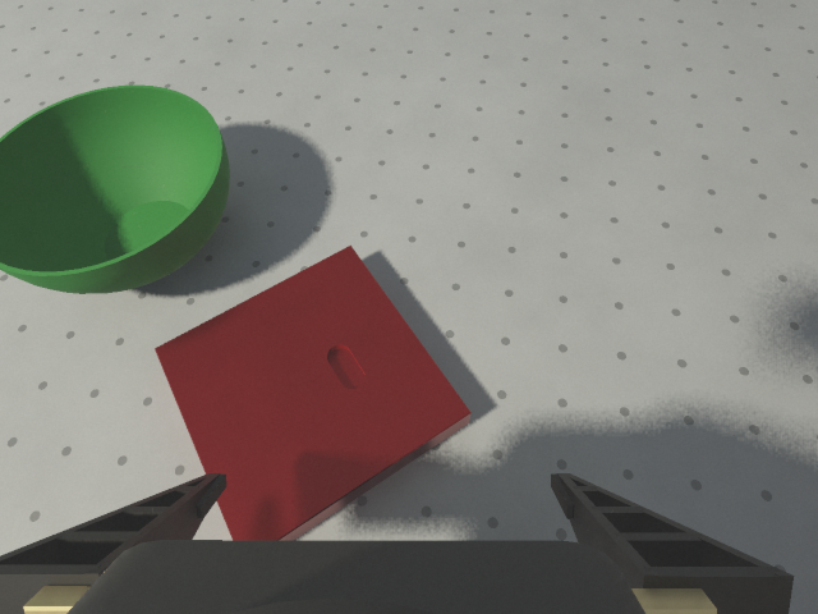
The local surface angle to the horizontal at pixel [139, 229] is 0 degrees.
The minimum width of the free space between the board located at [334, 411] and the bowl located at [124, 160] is 1.0 in.
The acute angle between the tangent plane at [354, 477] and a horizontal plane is 1 degree.
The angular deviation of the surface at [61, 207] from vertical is 41 degrees.
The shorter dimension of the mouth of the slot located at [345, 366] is 0.4 in.
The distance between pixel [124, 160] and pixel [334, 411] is 7.2 in.
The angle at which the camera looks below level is 61 degrees.
